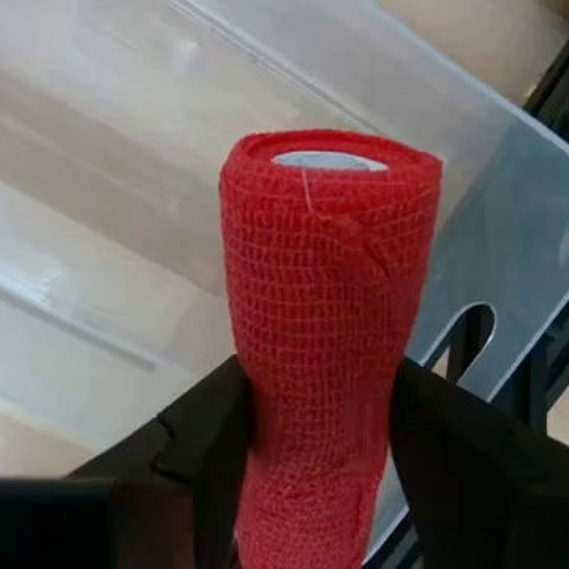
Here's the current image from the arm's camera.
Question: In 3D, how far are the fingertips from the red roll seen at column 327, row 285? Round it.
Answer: about 3 cm

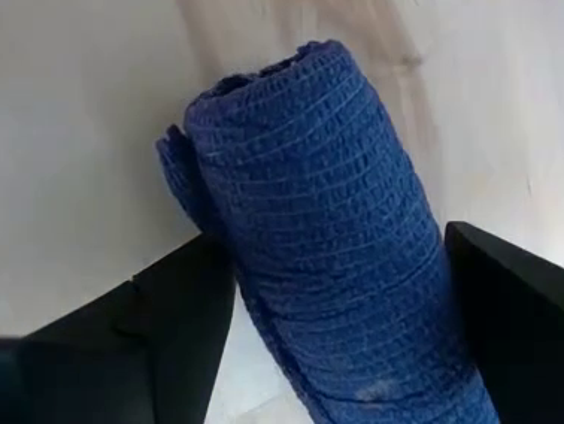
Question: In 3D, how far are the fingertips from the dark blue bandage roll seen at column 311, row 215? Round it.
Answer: about 3 cm

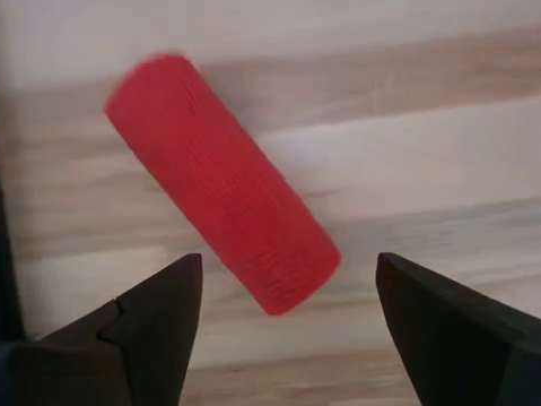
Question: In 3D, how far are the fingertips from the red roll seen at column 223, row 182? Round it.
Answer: about 4 cm

